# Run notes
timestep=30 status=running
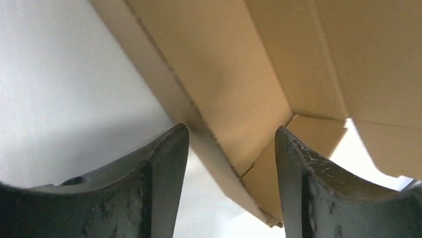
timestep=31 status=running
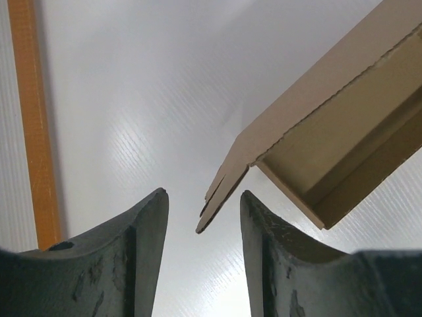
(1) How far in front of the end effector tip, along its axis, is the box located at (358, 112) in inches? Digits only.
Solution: 4.3
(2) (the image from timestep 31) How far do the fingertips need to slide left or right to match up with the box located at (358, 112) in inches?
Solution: right 5.2
